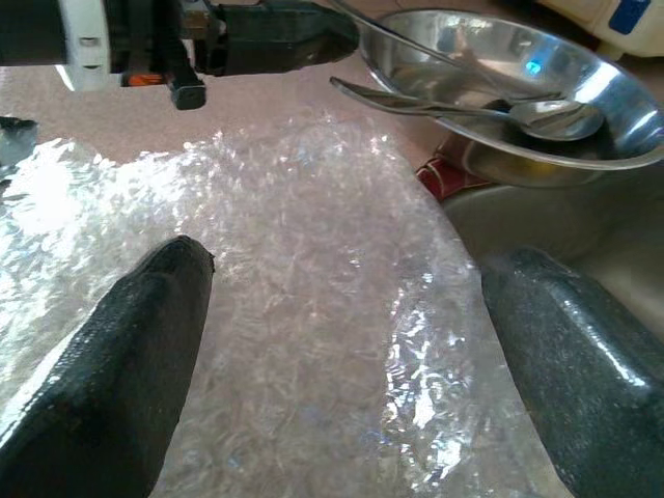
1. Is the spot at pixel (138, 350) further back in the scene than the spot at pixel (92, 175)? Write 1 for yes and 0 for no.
0
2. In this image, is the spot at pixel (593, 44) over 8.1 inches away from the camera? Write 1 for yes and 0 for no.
1
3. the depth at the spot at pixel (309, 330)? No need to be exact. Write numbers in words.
four inches
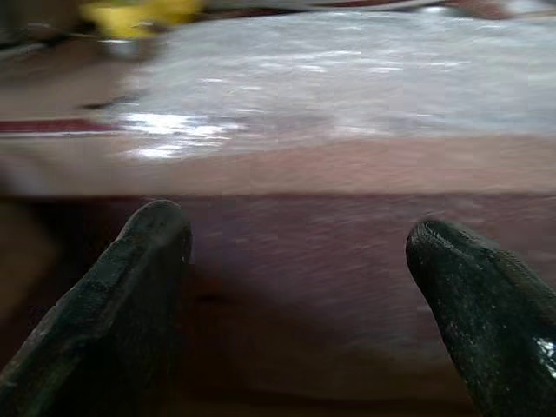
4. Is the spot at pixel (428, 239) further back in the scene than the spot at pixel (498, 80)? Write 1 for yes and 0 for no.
0
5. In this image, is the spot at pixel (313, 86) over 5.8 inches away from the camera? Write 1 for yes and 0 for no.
1
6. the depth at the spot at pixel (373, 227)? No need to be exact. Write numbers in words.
fourteen inches
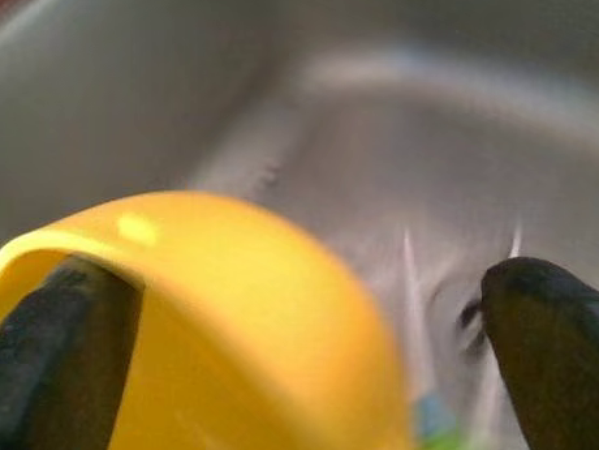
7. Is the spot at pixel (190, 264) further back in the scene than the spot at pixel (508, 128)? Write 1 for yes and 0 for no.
0
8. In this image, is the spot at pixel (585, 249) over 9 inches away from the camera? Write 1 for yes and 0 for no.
1
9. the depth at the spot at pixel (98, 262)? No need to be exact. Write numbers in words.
three inches
